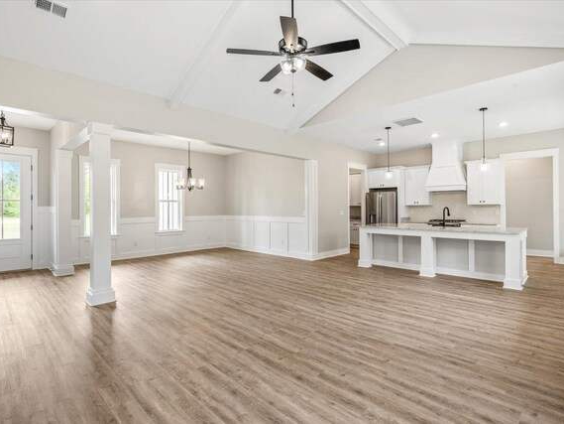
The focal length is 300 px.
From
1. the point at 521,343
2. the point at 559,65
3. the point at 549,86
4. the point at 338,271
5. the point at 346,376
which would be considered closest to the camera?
the point at 346,376

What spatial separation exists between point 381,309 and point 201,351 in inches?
87.0

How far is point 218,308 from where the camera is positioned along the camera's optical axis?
395 cm

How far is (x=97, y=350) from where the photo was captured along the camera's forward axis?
2.85 m

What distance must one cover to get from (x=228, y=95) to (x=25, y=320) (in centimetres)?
409

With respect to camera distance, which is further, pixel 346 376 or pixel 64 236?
pixel 64 236

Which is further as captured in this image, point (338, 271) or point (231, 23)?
point (338, 271)

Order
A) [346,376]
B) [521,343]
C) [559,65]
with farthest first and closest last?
[559,65]
[521,343]
[346,376]

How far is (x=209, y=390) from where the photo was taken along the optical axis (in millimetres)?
2164

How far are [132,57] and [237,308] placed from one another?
3.46m

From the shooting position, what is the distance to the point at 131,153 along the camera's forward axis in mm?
8135

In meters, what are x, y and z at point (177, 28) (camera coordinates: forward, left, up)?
(3.67, 1.24, 2.20)

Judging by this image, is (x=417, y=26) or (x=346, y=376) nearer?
(x=346, y=376)

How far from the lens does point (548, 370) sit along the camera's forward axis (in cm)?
229

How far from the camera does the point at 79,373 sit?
8.02ft

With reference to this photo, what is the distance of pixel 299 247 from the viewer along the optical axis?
772cm

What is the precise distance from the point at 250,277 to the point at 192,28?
399 centimetres

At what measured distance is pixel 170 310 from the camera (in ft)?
12.8

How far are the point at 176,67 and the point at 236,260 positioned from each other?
4589 mm

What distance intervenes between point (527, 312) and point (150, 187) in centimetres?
844

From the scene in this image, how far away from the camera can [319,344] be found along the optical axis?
2849 millimetres

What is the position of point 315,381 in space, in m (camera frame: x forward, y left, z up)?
(2.22, -0.25, -1.25)

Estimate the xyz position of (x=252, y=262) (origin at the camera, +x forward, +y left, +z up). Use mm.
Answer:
(7188, 698, -1197)
